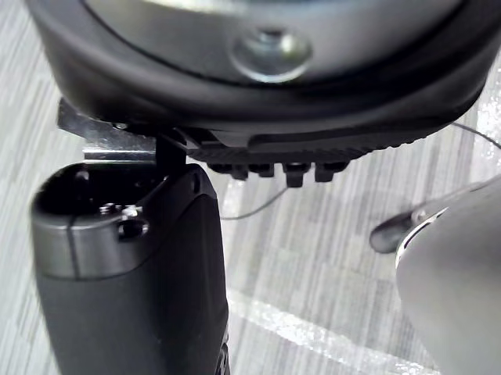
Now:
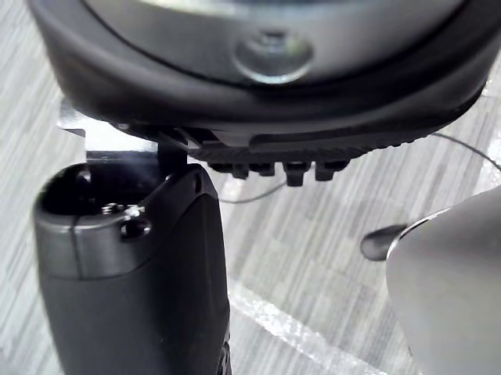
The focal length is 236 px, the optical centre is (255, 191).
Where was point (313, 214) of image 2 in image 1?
[317, 216]
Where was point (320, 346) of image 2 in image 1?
[347, 348]
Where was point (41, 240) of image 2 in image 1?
on the gripper
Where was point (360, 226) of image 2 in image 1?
[366, 222]
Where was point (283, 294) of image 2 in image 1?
[301, 302]
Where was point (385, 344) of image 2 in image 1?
[411, 335]
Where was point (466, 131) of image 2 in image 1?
hidden
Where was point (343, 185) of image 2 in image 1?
[342, 183]
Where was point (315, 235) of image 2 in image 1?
[323, 237]
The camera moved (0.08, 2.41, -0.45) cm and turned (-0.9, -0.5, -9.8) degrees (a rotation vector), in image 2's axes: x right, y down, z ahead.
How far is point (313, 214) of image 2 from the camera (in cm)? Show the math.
Match in image 1: (317, 216)
Lens distortion: small
Without the rotation = (317, 216) rotated by (0.9, 0.5, 9.8) degrees = (314, 223)
Shift in y = 223 - 214 = 9 px, too small to triangulate
Depth: about 63.1 cm
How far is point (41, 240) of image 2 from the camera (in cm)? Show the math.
Match in image 1: it moves with the camera, so can't triangulate
Depth: about 4.4 cm
